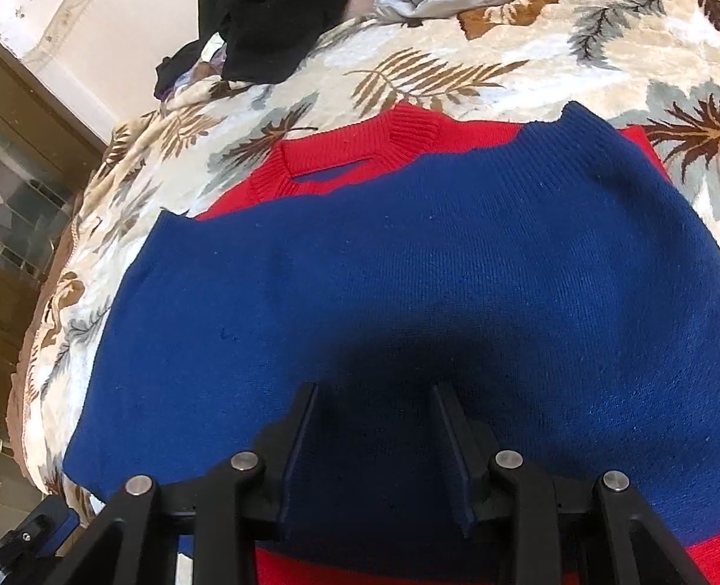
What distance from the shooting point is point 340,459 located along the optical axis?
0.117 meters

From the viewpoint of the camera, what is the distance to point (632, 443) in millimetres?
81

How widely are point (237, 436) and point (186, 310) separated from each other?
0.096m

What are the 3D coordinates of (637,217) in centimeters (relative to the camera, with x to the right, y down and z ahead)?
(11.2, -3.1, 11.4)

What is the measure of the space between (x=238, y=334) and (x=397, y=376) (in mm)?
85

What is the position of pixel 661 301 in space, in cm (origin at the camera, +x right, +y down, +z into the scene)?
(10.3, 0.3, 9.3)

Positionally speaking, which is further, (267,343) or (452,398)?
(267,343)

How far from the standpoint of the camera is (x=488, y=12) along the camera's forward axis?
289 millimetres

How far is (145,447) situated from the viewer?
0.570ft

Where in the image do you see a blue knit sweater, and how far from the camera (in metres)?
(428,262), 0.145 metres

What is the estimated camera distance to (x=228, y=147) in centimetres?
38.8

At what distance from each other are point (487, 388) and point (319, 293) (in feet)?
0.259

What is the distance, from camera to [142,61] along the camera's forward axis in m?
0.817

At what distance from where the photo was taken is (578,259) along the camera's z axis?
4.74 inches

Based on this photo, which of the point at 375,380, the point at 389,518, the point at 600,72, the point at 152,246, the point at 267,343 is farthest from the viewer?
the point at 152,246

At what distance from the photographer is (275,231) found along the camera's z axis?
214 mm

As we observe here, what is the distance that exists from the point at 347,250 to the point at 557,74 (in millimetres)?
223

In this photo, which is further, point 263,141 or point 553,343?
point 263,141

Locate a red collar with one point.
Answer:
(345, 157)
